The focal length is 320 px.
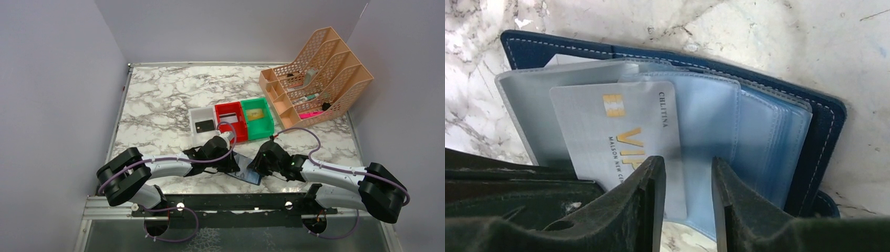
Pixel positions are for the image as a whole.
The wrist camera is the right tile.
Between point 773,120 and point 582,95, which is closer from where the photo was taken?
point 773,120

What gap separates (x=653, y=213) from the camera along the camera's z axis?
0.390 feet

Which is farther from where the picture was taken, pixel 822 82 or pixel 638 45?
pixel 638 45

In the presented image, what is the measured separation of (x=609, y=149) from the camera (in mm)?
159

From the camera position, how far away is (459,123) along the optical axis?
378 millimetres

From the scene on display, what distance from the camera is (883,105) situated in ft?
0.33

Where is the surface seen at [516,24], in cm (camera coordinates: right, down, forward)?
(-9.7, -6.6, 21.7)

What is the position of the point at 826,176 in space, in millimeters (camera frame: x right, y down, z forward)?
(64, 20, 124)

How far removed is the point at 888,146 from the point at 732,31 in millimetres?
70

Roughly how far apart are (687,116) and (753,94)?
1.34 inches

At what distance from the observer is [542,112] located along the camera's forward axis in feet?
0.50

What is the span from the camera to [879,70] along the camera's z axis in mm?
96

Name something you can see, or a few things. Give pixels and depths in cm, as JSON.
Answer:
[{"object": "card holder", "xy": [821, 130], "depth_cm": 11.2}, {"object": "whitish-grey plastic card", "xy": [621, 130], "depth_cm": 15.3}]

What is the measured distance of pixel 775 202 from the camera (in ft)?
0.44

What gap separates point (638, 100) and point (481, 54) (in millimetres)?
188

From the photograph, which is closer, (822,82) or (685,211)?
(822,82)

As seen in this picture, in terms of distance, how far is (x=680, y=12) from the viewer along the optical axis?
135mm

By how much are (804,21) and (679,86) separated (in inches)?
2.18
